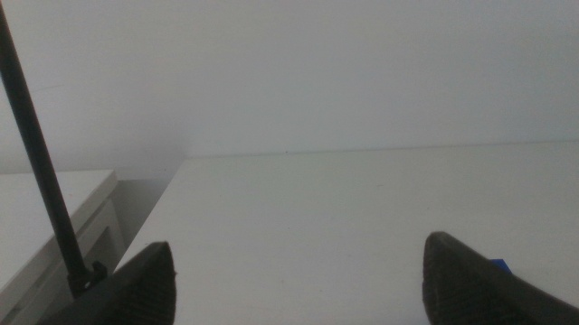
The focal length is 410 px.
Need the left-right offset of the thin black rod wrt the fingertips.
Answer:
26.1 cm to the left
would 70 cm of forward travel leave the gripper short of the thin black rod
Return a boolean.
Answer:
False
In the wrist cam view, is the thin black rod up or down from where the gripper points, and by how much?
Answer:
1.1 cm up
